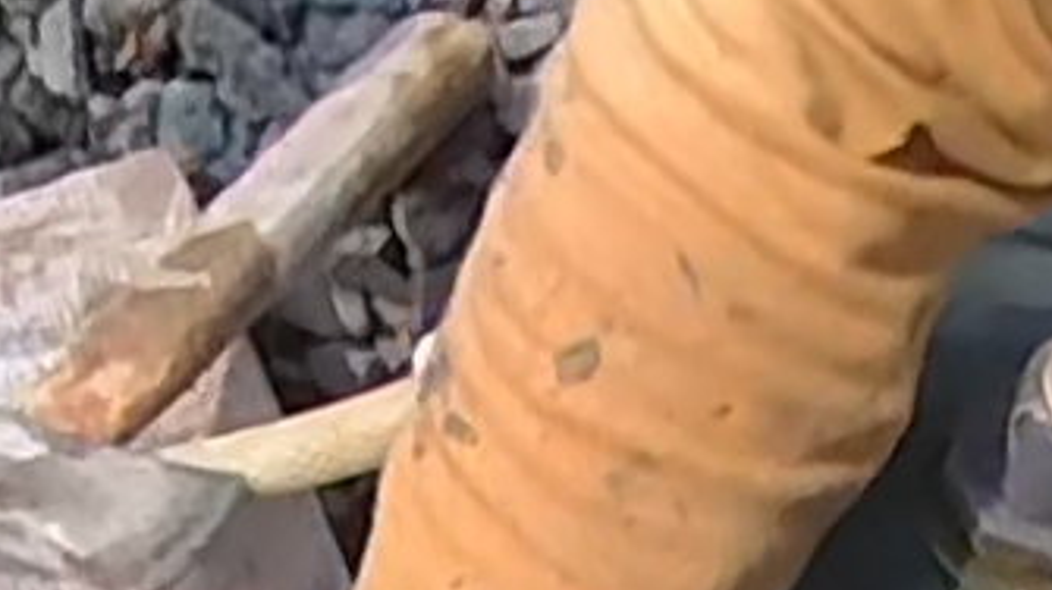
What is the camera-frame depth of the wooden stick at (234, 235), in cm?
61.1
